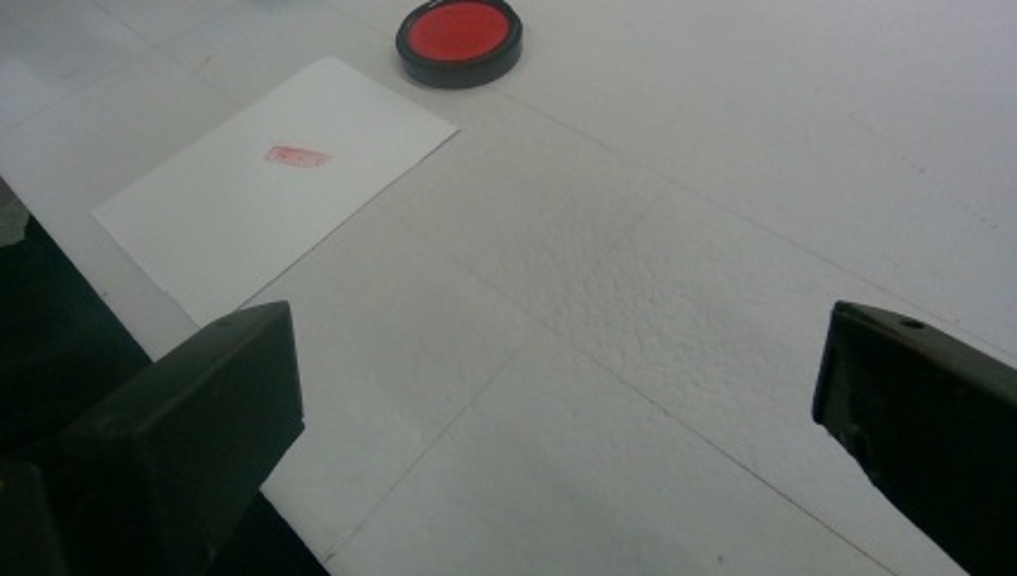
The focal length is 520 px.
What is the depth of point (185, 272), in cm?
22.4
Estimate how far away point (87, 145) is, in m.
0.272
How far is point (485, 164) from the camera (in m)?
0.246
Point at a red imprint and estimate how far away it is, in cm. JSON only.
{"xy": [284, 154], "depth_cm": 25.8}
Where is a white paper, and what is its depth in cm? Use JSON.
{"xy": [221, 219], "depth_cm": 23.9}
